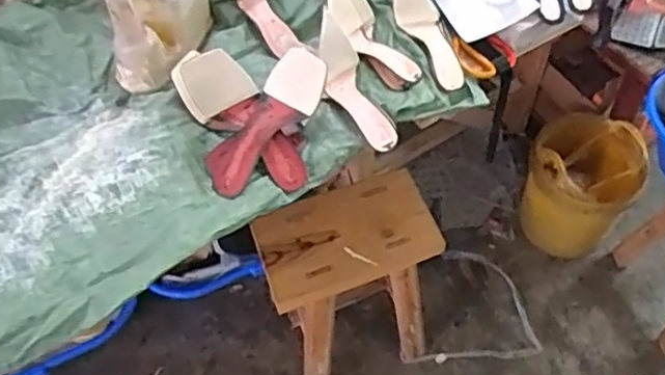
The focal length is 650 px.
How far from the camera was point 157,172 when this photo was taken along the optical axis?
3.098 feet

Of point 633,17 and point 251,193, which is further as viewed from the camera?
point 633,17

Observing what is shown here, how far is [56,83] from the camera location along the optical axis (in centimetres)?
105.3

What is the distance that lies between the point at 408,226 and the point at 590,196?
0.505 meters

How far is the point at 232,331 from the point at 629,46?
1130 millimetres

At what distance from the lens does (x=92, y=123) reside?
3.350 feet

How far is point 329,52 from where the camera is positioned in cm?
103.9

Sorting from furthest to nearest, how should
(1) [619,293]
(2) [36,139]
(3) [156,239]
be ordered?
(1) [619,293]
(2) [36,139]
(3) [156,239]

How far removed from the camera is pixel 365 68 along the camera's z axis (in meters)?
1.082

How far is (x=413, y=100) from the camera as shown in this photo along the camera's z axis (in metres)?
1.031

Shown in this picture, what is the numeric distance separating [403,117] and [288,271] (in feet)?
1.184

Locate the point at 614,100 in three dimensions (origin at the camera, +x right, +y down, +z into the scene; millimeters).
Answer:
(707, -217, 1568)

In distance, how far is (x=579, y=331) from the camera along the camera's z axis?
156.4 centimetres

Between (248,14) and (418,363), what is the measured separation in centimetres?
88.4

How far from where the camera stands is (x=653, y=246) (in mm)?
1695

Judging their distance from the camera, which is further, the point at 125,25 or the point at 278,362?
the point at 278,362

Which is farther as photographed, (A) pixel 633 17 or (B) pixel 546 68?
(B) pixel 546 68

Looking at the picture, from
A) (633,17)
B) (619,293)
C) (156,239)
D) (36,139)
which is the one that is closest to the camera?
(156,239)

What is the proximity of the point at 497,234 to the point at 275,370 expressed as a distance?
662mm

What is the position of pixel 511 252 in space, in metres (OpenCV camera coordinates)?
(0.468, 0.170, 1.676)

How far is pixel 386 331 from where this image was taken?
5.157ft

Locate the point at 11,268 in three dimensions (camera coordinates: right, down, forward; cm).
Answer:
(-40.9, 10.2, 89.4)

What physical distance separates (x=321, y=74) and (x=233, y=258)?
27.08 inches
